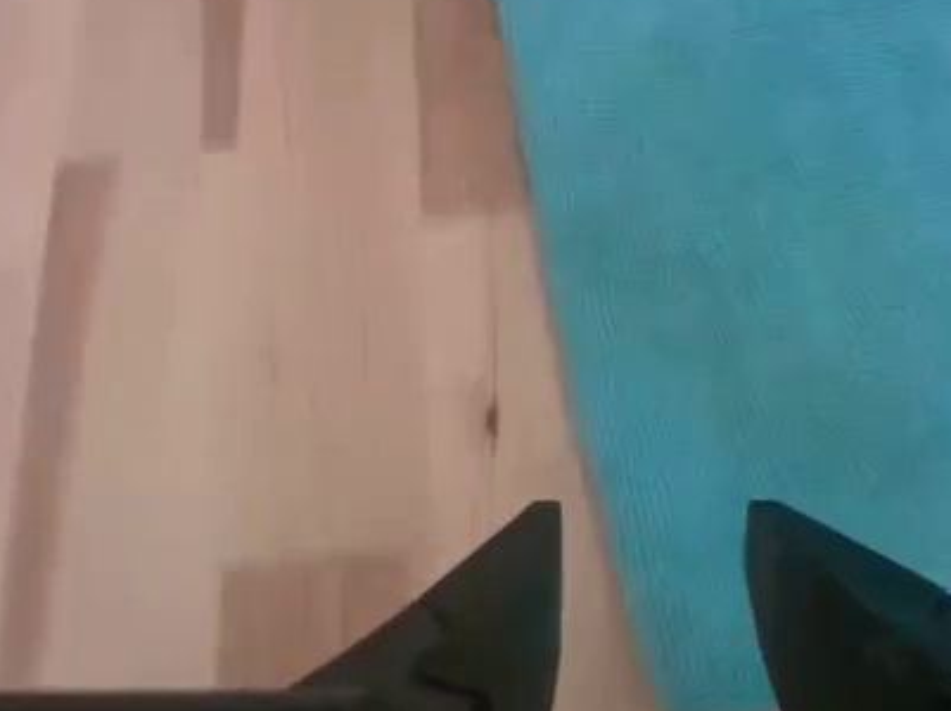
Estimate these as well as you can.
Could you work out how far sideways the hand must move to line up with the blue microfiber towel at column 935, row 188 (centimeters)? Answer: right 7.2 cm
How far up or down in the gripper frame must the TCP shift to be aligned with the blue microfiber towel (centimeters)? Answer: up 3.8 cm
